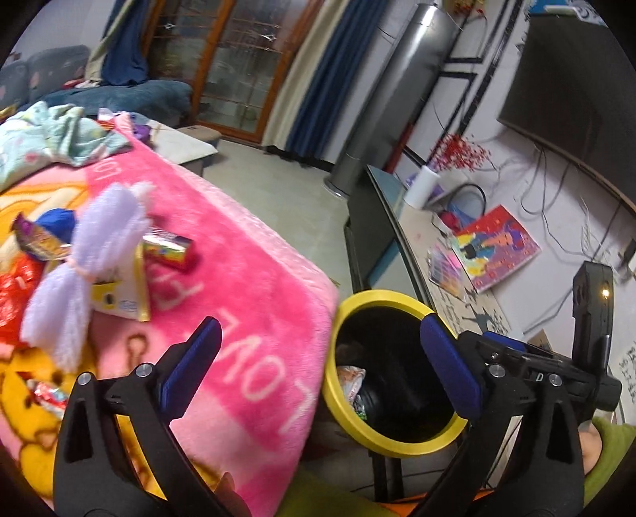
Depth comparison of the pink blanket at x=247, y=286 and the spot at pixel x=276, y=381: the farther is the pink blanket at x=247, y=286.
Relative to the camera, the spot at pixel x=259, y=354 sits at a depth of 19 centimetres.
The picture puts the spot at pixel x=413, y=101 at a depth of 148 centimetres.
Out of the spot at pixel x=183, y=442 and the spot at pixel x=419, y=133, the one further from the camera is the spot at pixel x=419, y=133.
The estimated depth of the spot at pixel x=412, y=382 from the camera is 42 centimetres.
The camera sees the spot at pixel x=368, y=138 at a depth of 162 centimetres.
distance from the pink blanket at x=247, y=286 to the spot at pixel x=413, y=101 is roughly 188 centimetres
